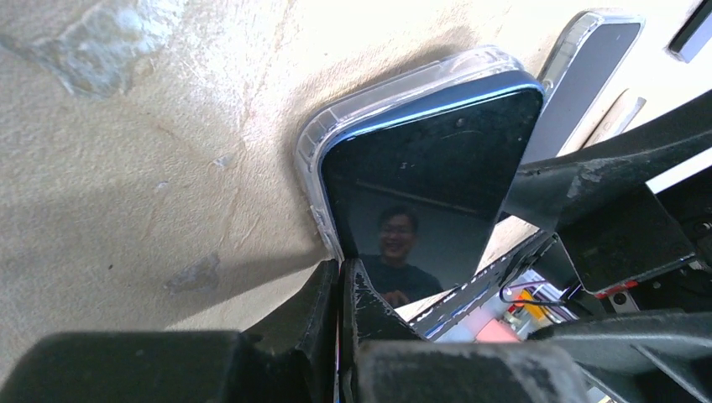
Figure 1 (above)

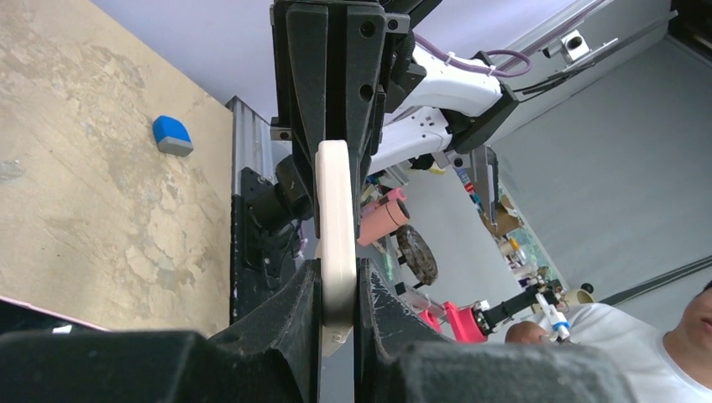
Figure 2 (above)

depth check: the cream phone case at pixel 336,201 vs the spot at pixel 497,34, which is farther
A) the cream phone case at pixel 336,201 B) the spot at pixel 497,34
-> B)
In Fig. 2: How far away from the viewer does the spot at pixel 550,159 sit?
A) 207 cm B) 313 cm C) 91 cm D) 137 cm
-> B)
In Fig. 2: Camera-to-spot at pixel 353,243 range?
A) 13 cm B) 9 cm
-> A)
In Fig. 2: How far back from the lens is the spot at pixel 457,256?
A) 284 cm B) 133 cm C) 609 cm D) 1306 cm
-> A)
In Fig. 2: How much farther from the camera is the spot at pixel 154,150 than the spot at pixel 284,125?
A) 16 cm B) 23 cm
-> B)
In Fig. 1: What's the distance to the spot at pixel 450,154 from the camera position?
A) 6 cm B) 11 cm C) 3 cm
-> B)
